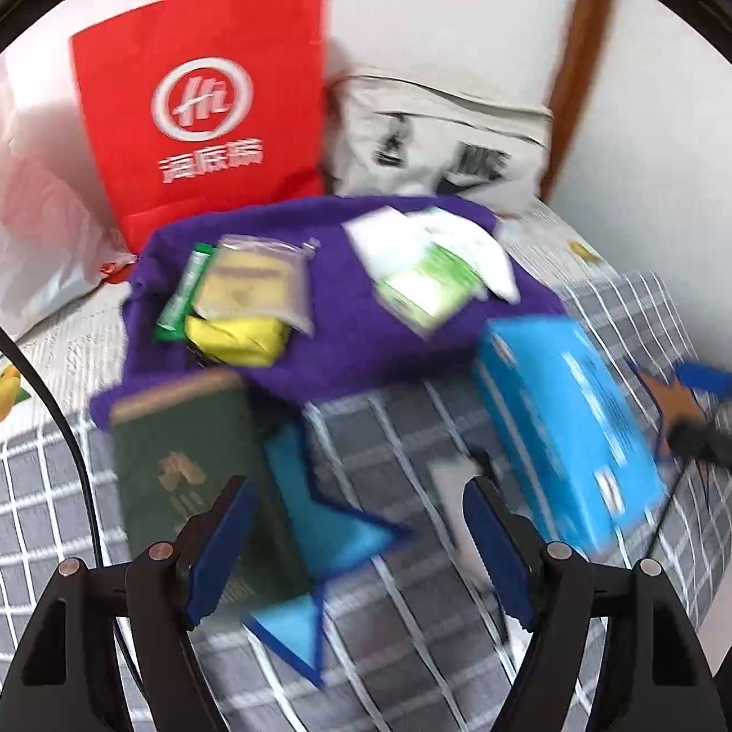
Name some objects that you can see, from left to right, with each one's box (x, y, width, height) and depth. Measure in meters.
- purple cloth: [90, 197, 474, 231]; 0.254 m
- green packet: [153, 243, 63, 99]; 0.238 m
- yellow snack packet: [184, 315, 107, 53]; 0.211 m
- clear plastic packet: [193, 235, 125, 101]; 0.243 m
- white Nike bag: [328, 67, 224, 148]; 0.296 m
- green packet: [376, 244, 105, 94]; 0.252 m
- blue box: [476, 316, 188, 237]; 0.165 m

